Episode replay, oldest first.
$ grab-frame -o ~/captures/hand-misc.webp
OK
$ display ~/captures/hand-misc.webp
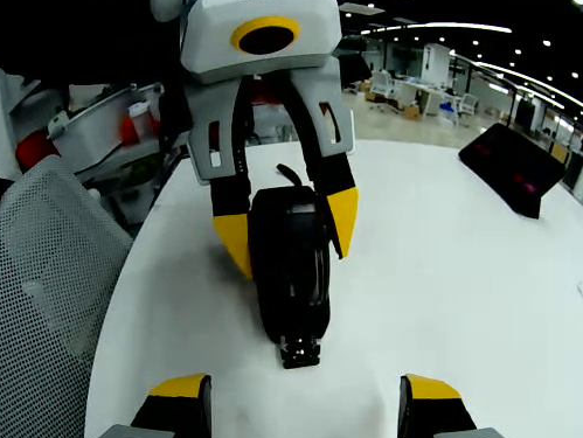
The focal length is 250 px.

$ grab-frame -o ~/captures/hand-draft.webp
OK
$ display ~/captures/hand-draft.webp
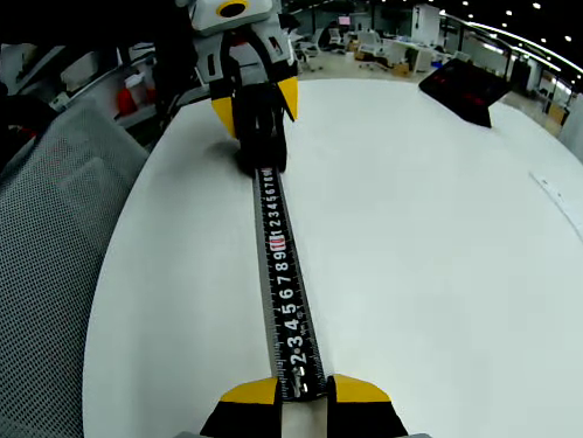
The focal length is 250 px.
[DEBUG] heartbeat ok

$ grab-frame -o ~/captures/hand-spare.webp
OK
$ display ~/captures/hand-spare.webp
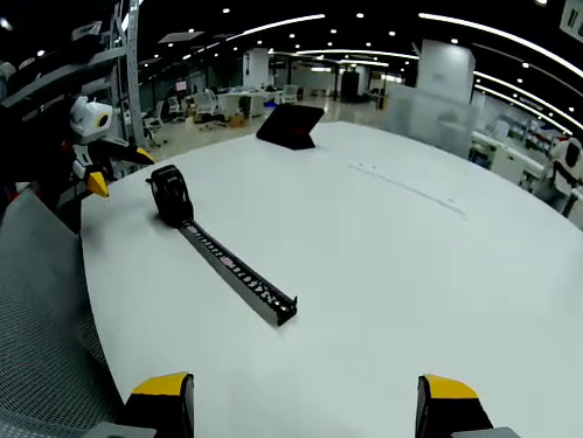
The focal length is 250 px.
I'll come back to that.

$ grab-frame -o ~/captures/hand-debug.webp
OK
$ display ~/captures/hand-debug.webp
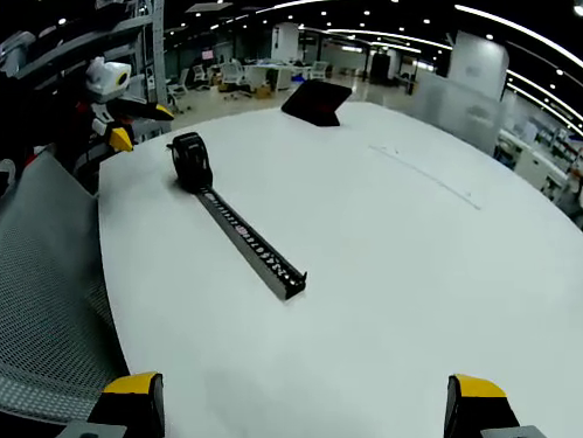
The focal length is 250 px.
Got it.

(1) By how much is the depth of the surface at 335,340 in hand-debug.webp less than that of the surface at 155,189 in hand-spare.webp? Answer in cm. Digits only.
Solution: 17.9
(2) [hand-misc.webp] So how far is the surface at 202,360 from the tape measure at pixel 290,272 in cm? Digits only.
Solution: 9.3
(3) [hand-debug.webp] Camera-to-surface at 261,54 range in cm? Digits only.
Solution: 507.9
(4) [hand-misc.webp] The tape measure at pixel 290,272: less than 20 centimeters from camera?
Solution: yep
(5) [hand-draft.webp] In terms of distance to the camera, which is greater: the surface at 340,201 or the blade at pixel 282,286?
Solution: surface at 340,201
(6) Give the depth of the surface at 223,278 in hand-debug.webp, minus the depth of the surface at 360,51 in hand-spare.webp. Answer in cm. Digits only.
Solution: -480.5
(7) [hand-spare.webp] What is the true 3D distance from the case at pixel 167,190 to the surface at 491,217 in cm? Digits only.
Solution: 58.0
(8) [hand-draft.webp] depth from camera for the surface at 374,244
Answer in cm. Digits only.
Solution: 17.3
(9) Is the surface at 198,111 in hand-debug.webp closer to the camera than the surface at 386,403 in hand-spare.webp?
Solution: nope
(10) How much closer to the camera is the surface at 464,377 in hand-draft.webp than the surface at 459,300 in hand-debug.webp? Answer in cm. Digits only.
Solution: 11.7
